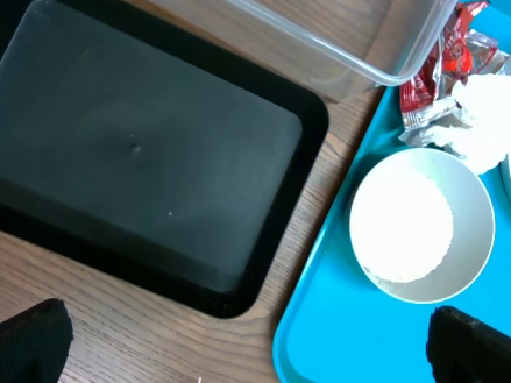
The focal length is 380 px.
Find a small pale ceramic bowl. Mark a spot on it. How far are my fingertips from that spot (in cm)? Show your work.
Where the fingertips would meet: at (246, 320), depth ≈ 9.5 cm
Small pale ceramic bowl: at (454, 274), depth ≈ 31.0 cm
Forward = object depth - fingertip depth = 31.0 - 9.5 = 21.5 cm
Right of the fingertips ≈ 16.9 cm
Down from the fingertips ≈ 3.8 cm
Distance = sqrt(forward^2 + right^2 + down^2) = sqrt(21.5^2 + 16.9^2 + 3.8^2) = 27.6 cm
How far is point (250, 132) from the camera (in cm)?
32.3
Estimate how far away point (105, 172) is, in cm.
30.8
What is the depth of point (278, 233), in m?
0.31
